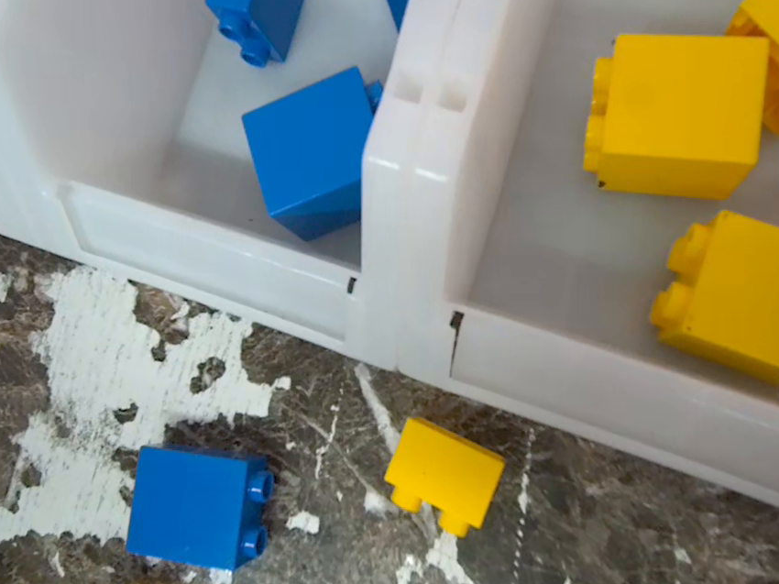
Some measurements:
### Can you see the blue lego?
yes

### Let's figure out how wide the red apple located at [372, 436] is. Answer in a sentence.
No red apple in view, so I can't say.

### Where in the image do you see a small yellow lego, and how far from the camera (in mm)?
[444, 476], 183 mm

